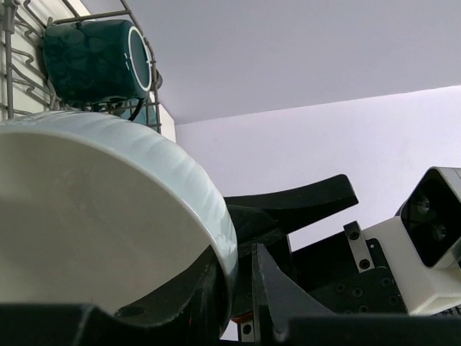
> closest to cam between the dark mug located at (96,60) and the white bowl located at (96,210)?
the white bowl
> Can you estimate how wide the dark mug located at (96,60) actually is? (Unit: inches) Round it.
around 4 inches
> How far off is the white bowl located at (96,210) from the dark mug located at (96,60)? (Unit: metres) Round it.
around 0.26 metres
